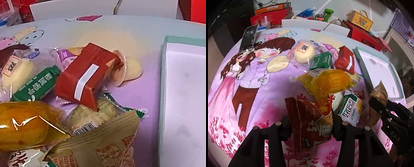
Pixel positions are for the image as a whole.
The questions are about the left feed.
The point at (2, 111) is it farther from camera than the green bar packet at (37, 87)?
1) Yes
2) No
2
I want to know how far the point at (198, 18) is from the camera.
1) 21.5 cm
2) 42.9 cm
2
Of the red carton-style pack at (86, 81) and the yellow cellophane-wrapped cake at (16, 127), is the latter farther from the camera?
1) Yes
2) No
2
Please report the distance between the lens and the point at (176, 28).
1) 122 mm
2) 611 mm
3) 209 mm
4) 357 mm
4
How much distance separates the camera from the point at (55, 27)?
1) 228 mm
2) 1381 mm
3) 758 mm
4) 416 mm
4
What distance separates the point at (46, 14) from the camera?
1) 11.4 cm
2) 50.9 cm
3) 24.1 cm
2
